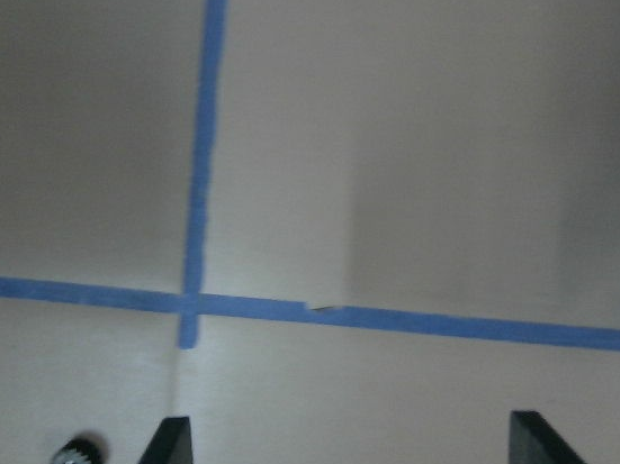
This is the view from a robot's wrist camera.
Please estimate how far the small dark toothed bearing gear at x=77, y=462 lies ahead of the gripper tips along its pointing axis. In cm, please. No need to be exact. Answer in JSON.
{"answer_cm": 10}
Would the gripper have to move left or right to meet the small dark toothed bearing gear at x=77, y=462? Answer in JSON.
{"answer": "left"}
